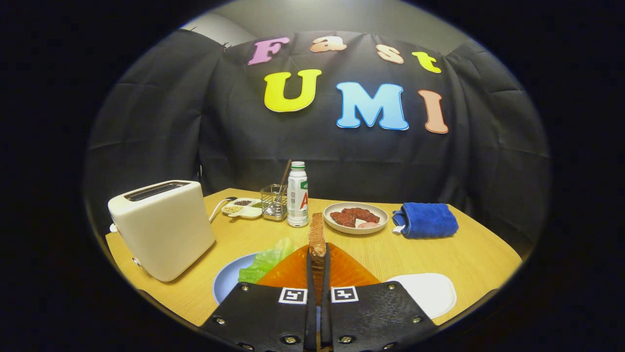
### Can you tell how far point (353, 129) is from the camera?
approx. 70.9 centimeters

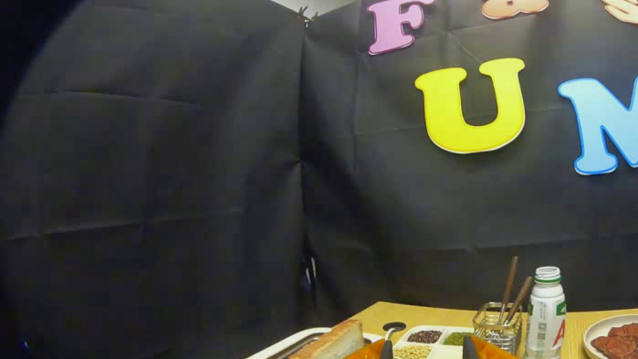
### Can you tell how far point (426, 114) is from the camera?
approx. 83.8 centimeters

